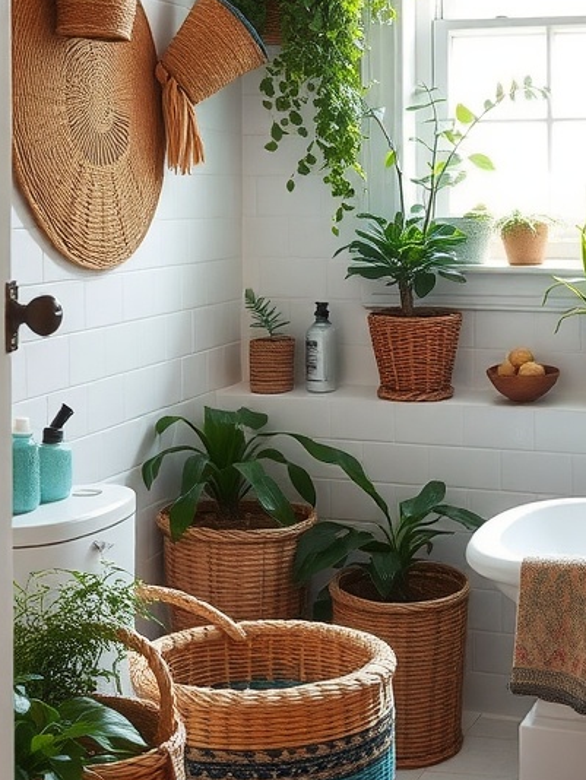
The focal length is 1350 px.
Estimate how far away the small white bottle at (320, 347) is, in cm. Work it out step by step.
Endpoints: (320, 302), (320, 393)
True size: about 25.8 cm
Size in pixels = 393 - 302 = 91 px
Depth = focal length * true size / size in pixels = 1350 * 25.8 / 91 = 382.7 cm
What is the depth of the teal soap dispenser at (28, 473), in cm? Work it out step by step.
Endpoints: (25, 418), (26, 513)
True size: about 17.8 cm
Size in pixels = sqrt((26 - 25)^2 + (513 - 418)^2) = 95 px
Depth = focal length * true size / size in pixels = 1350 * 17.8 / 95 = 252.9 cm
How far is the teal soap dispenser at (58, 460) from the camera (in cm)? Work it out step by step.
Endpoints: (61, 404), (61, 501)
True size: about 18.9 cm
Size in pixels = 501 - 404 = 97 px
Depth = focal length * true size / size in pixels = 1350 * 18.9 / 97 = 263.0 cm
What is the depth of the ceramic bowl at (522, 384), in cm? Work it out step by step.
Endpoints: (486, 376), (559, 376)
True size: about 19.3 cm
Size in pixels = 559 - 486 = 73 px
Depth = focal length * true size / size in pixels = 1350 * 19.3 / 73 = 356.9 cm
